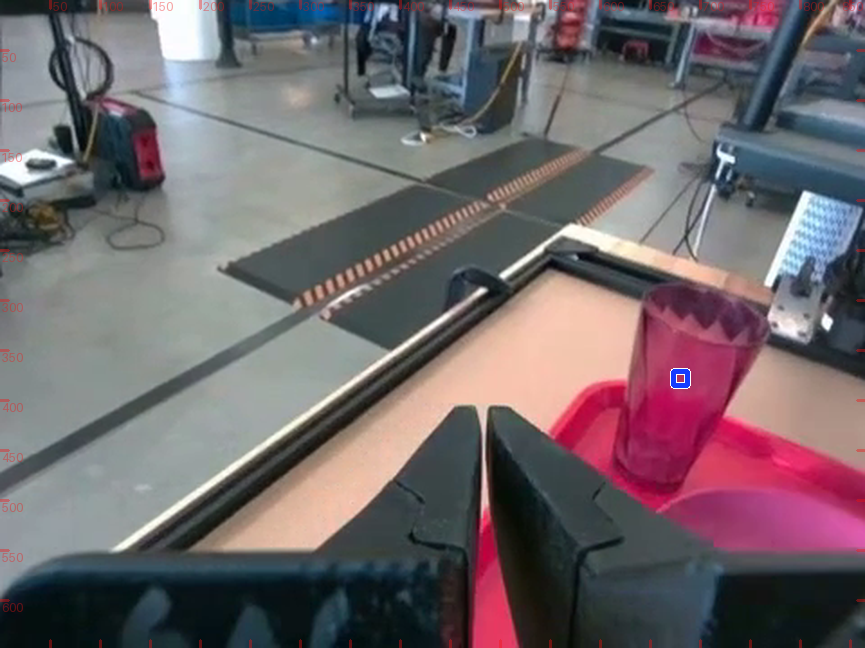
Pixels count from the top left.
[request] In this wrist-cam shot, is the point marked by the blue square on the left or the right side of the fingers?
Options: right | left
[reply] right
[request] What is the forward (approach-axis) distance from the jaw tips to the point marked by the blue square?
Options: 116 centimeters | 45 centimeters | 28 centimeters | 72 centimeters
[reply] 28 centimeters
